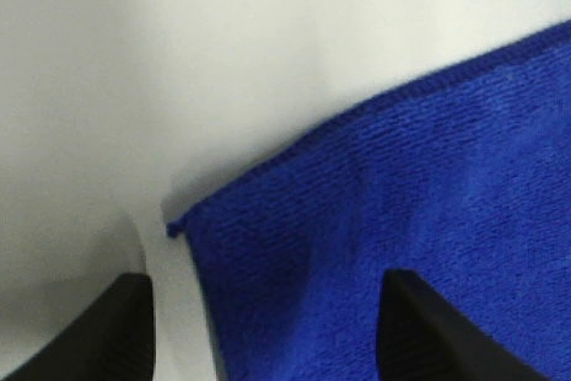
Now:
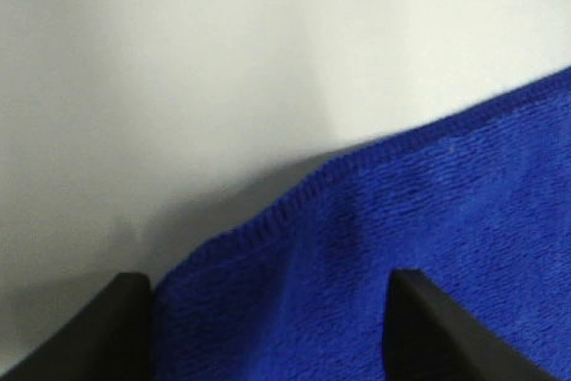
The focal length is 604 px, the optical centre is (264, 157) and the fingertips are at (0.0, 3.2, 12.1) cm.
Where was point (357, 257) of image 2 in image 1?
[416, 185]
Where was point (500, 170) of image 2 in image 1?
[557, 101]
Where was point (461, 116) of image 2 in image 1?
[516, 45]
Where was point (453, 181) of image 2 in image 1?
[512, 110]
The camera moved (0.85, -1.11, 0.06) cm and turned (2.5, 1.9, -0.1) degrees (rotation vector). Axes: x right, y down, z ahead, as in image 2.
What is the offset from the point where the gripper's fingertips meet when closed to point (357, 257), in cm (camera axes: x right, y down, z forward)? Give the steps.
Match in image 1: (416, 185)
Lens distortion: small
Without the rotation = (416, 185) rotated by (-2.5, -1.9, 0.1) degrees = (395, 211)
Parallax in y = 211 - 257 = -46 px
Pixels from centre = 211 - 157 = 54 px
Depth = (focal length * move down - pixels from centre * move ahead) / parallax = (604 * (-1.11) - 54 * 0.06) / (-46) = (-670.44 - 3.24) / (-46) = -673.68 / (-46) = 14.6 cm
Right of the camera = (x - centre x) * depth / focal length = (357 - 264) * 14.6 / 604 = 2.2 cm
Down from the camera = (y - centre y) * depth / focal length = (257 - 157) * 14.6 / 604 = 2.4 cm
From the fingertips = (right, down, depth) - fingertips = (2.2, 2.4, 14.6) - (0.0, 3.2, 12.1) = (2.2, -0.8, 2.5) cm
Between the fingers? no
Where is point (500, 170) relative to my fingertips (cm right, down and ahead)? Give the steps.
Match in image 1: (557, 101)
Lens distortion: small
Without the rotation = (557, 101) rotated by (-2.5, -1.9, 0.1) degrees = (532, 129)
Parallax in y = 129 - 170 = -41 px
Pixels from centre = 129 - 157 = -28 px
Depth = (focal length * move down - pixels from centre * move ahead) / parallax = (604 * (-1.11) - (-28) * 0.06) / (-41) = (-670.44 - (-1.68)) / (-41) = -668.76 / (-41) = 16.3 cm
Right of the camera = (x - centre x) * depth / focal length = (500 - 264) * 16.3 / 604 = 6.4 cm
Down from the camera = (y - centre y) * depth / focal length = (170 - 157) * 16.3 / 604 = 0.4 cm
From the fingertips = (right, down, depth) - fingertips = (6.4, 0.4, 16.3) - (0.0, 3.2, 12.1) = (6.4, -2.8, 4.2) cm
Between the fingers? no
